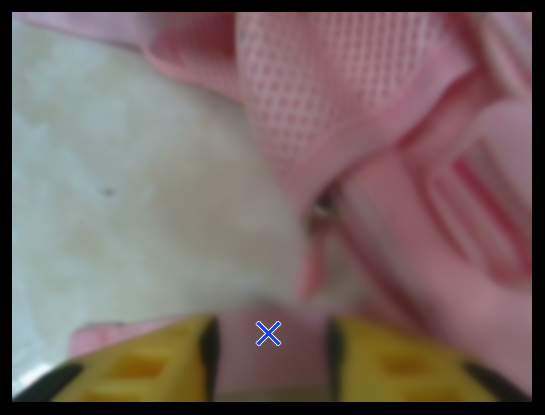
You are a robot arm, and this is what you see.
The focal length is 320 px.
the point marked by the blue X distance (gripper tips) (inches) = 1
